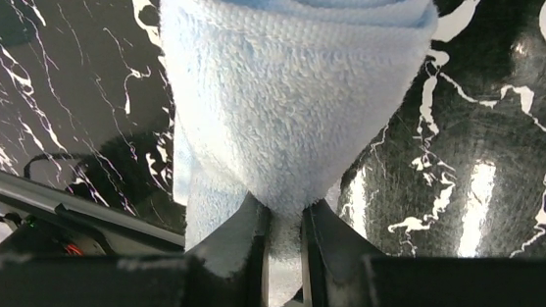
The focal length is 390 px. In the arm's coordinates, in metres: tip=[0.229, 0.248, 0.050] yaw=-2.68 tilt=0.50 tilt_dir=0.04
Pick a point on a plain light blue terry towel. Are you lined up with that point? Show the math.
Plain light blue terry towel: at (299, 22)
Spot straight below the gripper: (327, 130)
Offset right in the picture ≈ 0.015 m (as if seen from straight overhead; perspective puts the point's pixel left of the landing spot)
Offset up in the picture ≈ 0.077 m
Picture right, in the arm's axes = (cos(yaw), sin(yaw)) = (cos(-2.68), sin(-2.68)) = (-0.895, -0.445)
Picture up, in the arm's axes = (-sin(yaw), cos(yaw)) = (0.445, -0.895)
Move = offset right × picture right + offset up × picture up = 0.015 × (-0.895, -0.445) + 0.077 × (0.445, -0.895) = (0.021, -0.076) m
Goal = tip + move = (0.229, 0.248) + (0.021, -0.076) = (0.250, 0.172) m
Distance to move = √(0.021² + (-0.076)²) = 0.079 m
Lined up (within 0.02 m)? 0.079 ≥ 0.02, so no
